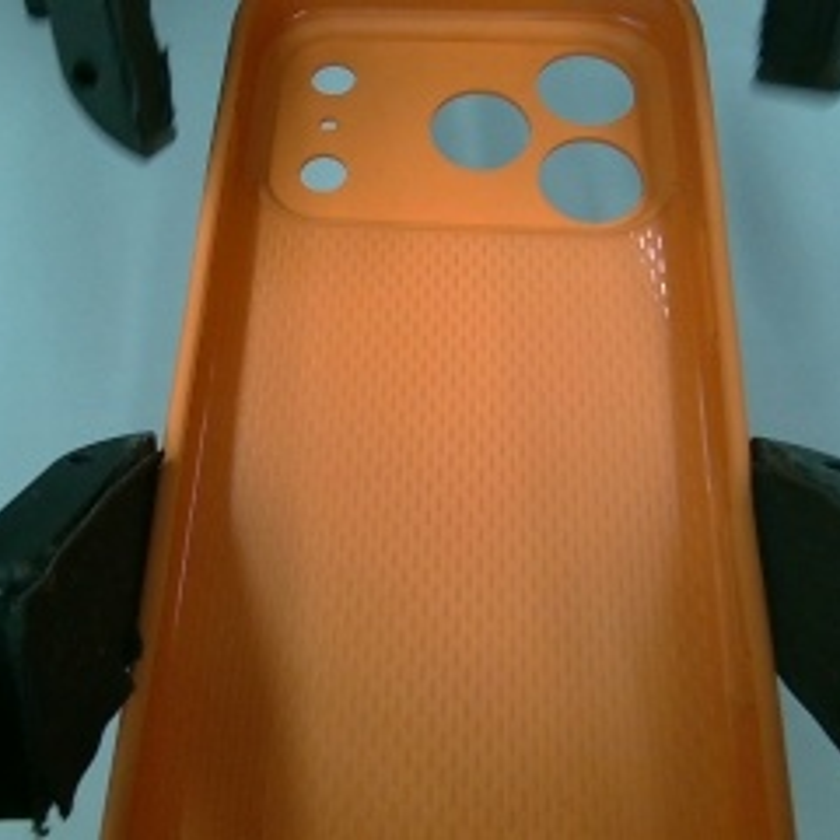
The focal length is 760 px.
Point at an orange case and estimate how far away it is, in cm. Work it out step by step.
Location: (460, 659)
Opposite edges: (173, 420), (743, 420)
Span in pixels = 743 - 173 = 570 px
Real span: about 6.6 cm
Depth = focal length * real span / span in pixels = 760 * 6.6 / 570 = 8.8 cm
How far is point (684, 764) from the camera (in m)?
0.08
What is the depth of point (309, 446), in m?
0.09
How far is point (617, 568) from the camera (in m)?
0.09
